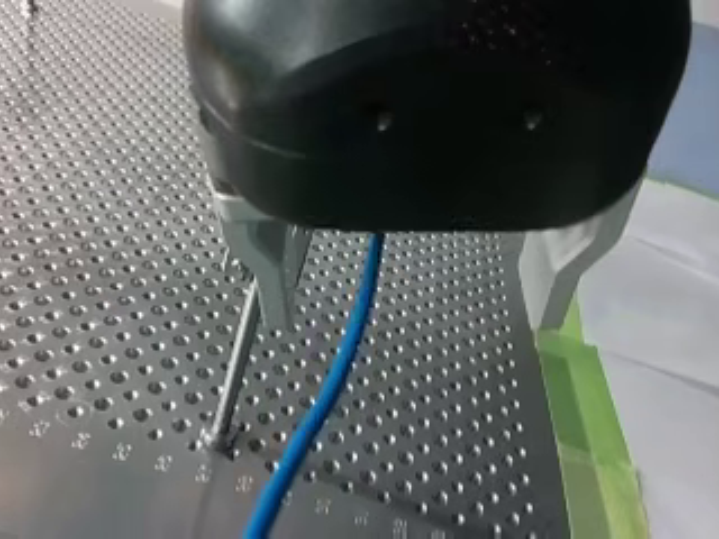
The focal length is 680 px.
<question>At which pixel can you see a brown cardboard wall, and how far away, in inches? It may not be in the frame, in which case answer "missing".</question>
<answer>missing</answer>
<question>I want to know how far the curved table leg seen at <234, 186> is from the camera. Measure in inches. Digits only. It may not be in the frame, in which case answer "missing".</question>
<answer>missing</answer>
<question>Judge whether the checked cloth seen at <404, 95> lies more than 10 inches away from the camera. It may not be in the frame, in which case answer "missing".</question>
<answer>missing</answer>
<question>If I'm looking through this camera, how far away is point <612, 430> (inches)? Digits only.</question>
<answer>17.5</answer>
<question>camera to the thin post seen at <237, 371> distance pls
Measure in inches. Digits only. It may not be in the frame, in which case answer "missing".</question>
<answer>12.5</answer>
